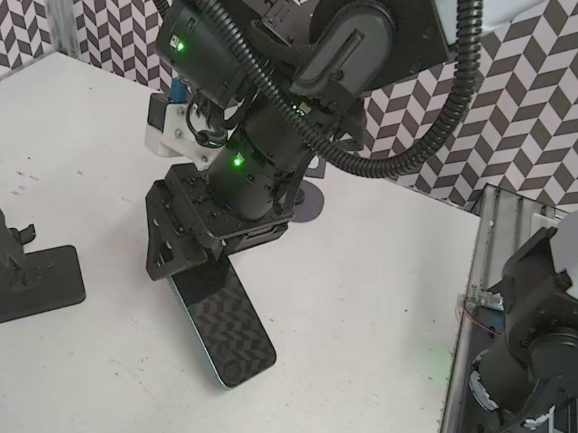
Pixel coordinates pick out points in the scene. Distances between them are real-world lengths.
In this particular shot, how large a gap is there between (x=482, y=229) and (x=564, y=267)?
26.7 cm

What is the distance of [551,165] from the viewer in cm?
64.1

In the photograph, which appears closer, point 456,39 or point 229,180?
point 456,39

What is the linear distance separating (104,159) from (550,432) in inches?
21.41

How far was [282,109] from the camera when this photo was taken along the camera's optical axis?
280 mm

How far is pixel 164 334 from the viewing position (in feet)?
1.34

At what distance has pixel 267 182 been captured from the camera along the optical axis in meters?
0.32

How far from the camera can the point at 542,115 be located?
24.09 inches

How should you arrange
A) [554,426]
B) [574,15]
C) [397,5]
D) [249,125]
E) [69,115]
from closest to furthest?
[397,5], [249,125], [554,426], [574,15], [69,115]

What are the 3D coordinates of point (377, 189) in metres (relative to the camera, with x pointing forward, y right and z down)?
(0.626, 0.113, -0.030)

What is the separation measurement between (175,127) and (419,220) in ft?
1.15

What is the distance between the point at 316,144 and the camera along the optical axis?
28.1 cm

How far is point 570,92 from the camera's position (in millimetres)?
589

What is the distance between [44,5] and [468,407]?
2.583ft

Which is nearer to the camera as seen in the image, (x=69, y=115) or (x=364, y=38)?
(x=364, y=38)

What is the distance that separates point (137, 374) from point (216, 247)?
0.14 meters

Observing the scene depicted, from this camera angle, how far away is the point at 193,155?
0.35 meters

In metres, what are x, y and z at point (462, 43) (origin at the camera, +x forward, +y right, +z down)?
(0.238, 0.081, -0.077)

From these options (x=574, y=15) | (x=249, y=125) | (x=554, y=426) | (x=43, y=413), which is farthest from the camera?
(x=574, y=15)

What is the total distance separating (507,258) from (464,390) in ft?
0.66

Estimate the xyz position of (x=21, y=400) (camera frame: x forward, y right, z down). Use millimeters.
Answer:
(339, -218, 142)

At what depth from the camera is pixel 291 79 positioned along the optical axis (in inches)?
10.69

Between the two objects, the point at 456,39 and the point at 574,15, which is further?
the point at 574,15
